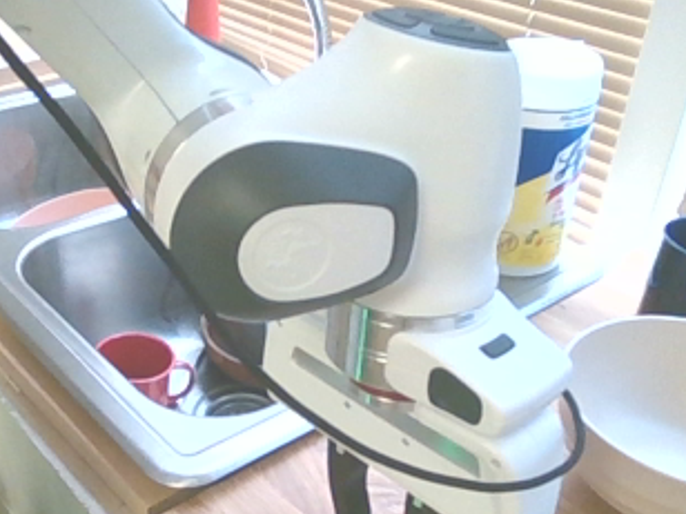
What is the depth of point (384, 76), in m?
0.368
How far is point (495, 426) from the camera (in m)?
0.409
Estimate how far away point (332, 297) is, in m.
0.384
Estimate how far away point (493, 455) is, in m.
0.425
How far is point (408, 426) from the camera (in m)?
0.483
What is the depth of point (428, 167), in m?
0.383
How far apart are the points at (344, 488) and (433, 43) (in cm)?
29.3
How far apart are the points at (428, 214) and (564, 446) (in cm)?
14.3
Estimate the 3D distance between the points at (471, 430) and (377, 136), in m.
0.152
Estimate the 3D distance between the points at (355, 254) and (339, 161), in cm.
4.1
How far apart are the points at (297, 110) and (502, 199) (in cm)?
10.9
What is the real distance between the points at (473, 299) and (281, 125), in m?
0.134
